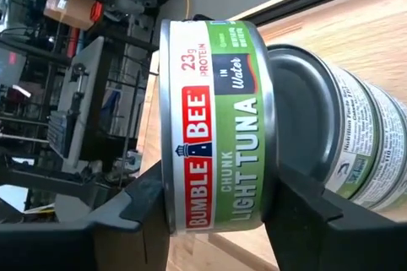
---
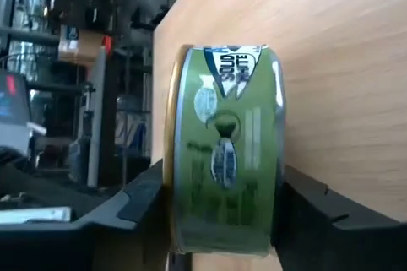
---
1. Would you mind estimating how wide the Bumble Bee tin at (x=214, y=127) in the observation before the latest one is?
Something like 0.032 metres.
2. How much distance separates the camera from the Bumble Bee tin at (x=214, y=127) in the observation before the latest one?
The depth is 0.076 metres.
